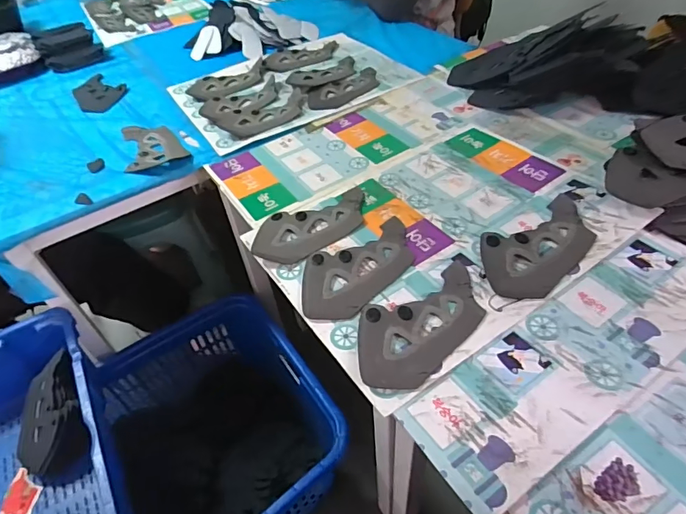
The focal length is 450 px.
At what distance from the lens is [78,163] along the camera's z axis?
95.5cm

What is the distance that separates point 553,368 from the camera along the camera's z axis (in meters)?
0.549

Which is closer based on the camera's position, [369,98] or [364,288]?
[364,288]

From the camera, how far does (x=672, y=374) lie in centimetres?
54.1

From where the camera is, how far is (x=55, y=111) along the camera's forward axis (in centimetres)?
113.9

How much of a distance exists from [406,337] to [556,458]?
20.7cm

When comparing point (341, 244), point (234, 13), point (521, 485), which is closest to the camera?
point (521, 485)

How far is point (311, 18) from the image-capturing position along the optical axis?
4.789 feet

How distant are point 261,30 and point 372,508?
132.7cm

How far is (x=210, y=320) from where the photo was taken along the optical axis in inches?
45.90

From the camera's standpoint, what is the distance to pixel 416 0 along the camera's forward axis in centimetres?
143.6

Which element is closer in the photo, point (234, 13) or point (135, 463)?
point (135, 463)

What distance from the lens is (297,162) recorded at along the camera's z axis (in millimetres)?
899

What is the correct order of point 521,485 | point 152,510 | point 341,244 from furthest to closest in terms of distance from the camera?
point 152,510
point 341,244
point 521,485

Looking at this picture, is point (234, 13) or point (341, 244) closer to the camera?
point (341, 244)

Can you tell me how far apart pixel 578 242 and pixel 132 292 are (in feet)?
3.551

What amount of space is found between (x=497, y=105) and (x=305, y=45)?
0.615 metres

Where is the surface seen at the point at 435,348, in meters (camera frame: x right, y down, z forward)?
(0.116, 0.116, 0.576)

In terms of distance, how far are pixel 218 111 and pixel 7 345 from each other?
0.669 m

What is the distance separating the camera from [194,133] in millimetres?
994

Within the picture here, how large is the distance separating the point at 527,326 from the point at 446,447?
20.1 cm

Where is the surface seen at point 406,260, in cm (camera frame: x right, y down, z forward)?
(9.5, 0.5, 68.8)

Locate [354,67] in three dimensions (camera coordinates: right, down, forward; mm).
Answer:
(29, -492, 1175)
